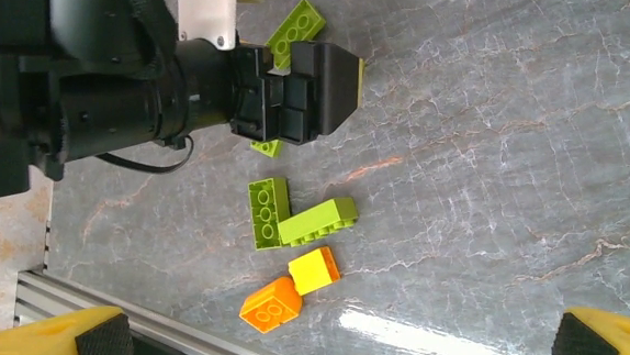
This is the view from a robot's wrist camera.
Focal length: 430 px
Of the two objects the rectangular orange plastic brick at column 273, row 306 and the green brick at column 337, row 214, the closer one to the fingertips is the green brick.
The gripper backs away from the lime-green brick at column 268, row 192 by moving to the right.
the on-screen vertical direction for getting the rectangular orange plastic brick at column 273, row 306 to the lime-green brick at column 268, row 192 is up
